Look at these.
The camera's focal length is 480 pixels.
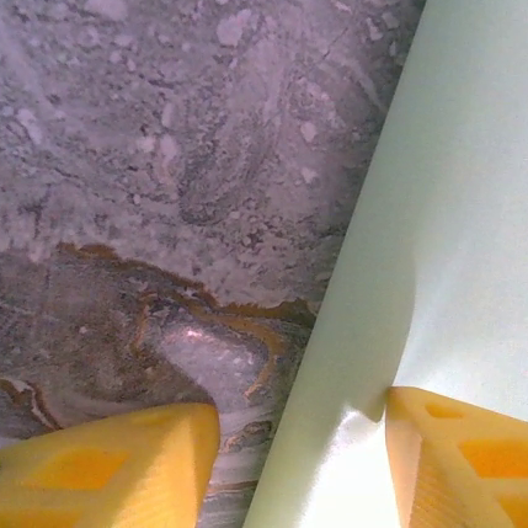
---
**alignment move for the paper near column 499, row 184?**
right: 3.9 cm, up: 4.1 cm

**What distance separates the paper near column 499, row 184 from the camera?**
8.9 cm

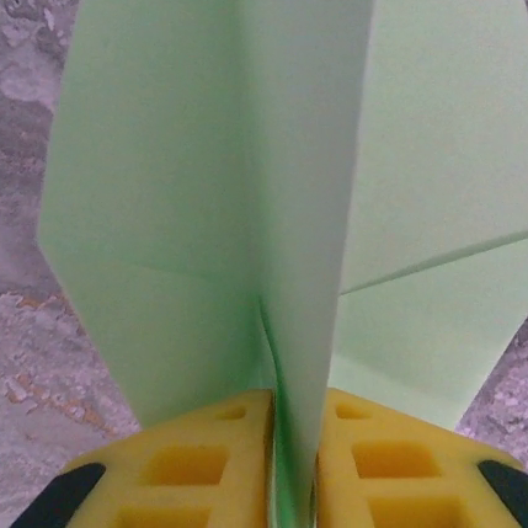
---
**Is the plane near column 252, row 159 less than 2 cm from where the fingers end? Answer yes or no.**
no

